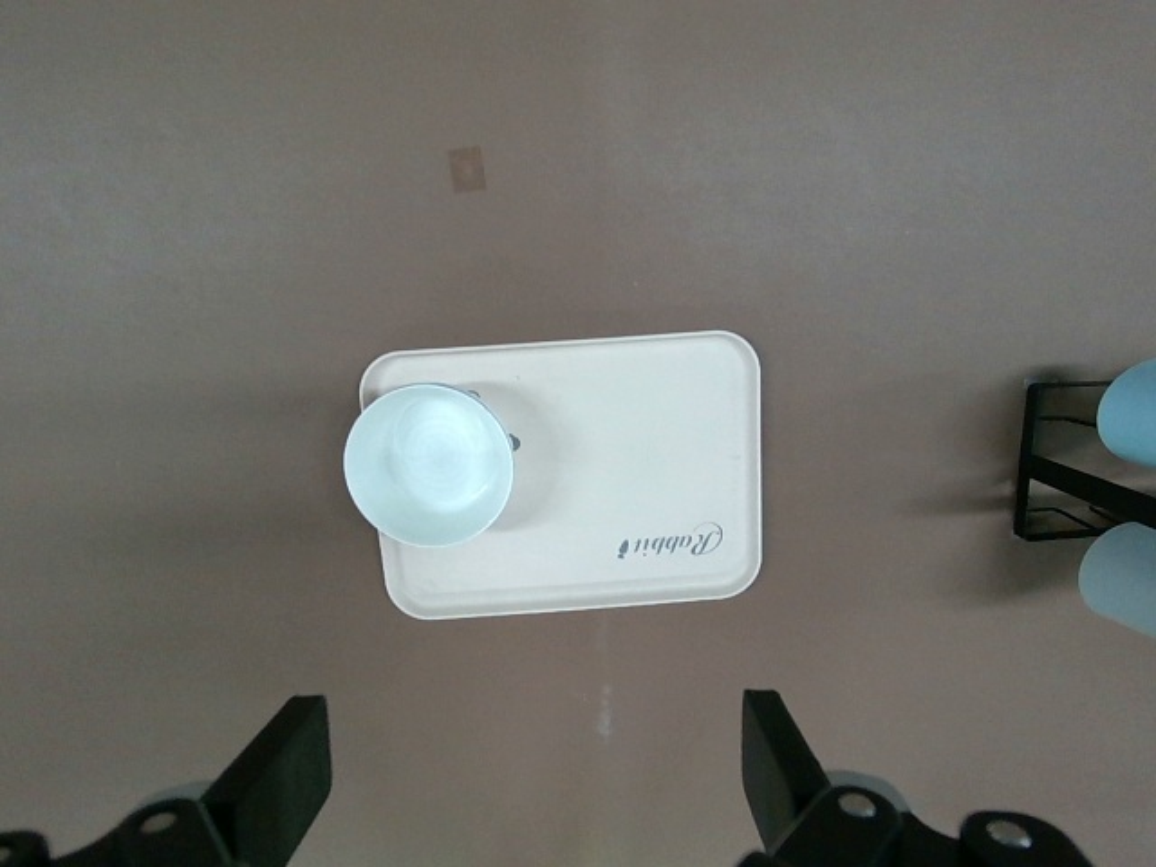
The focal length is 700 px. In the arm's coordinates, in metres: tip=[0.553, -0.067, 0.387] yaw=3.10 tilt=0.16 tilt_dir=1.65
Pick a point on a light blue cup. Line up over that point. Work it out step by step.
Light blue cup: at (427, 447)
Spot straight below the gripper: (560, 399)
Offset right in the image ≈ -0.102 m
Offset up in the image ≈ -0.031 m
Image right, in the arm's axes = (cos(yaw), sin(yaw)) = (cos(3.10), sin(3.10)) = (-0.999, 0.042)
Image up, in the arm's axes = (-sin(yaw), cos(yaw)) = (-0.042, -0.999)
Move = offset right * image right + offset up * image up = -0.102 * (-0.999, 0.042) + (-0.031) * (-0.042, -0.999) = (0.103, 0.027) m
Goal = tip + move = (0.553, -0.067) + (0.103, 0.027) = (0.656, -0.040) m
Distance to move = sqrt(0.103^2 + 0.027^2) = 0.106 m
Lined up already (within 0.02 m)? 0.106 >= 0.02, so no
